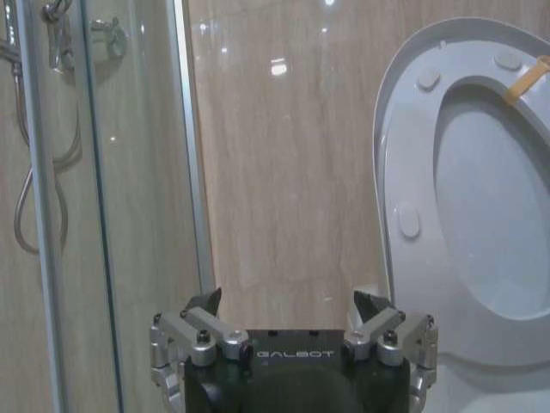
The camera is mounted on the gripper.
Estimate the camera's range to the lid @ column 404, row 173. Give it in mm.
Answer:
~459 mm
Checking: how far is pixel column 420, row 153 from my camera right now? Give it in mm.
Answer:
~464 mm
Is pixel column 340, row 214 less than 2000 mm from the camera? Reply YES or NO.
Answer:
YES
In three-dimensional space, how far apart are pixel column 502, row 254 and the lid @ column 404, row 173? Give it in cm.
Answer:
~19.5 cm
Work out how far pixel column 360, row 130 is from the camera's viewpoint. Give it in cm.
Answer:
~78.4 cm
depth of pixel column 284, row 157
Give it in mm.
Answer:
~806 mm
